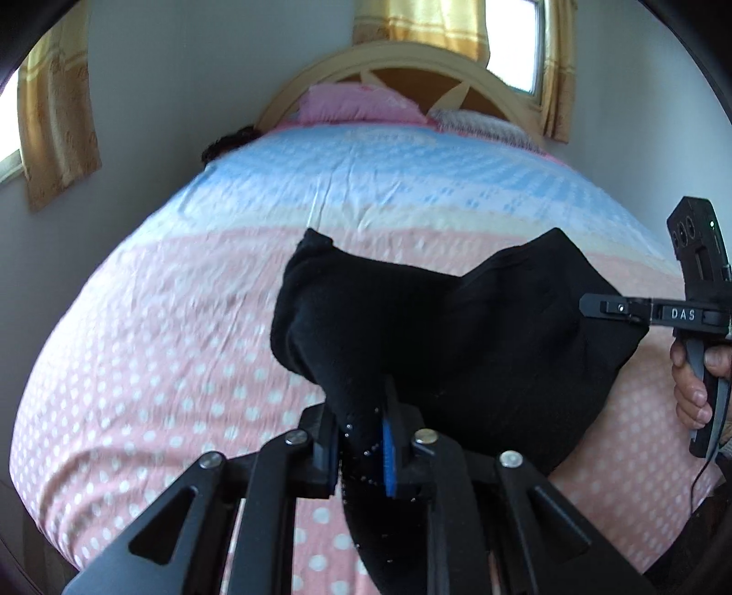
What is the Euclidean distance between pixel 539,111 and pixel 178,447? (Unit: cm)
223 cm
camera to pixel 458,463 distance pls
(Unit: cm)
7 cm
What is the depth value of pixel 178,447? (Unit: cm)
14 cm
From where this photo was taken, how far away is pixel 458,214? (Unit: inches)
15 in
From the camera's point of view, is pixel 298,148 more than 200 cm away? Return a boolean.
false
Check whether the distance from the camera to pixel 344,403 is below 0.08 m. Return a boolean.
false
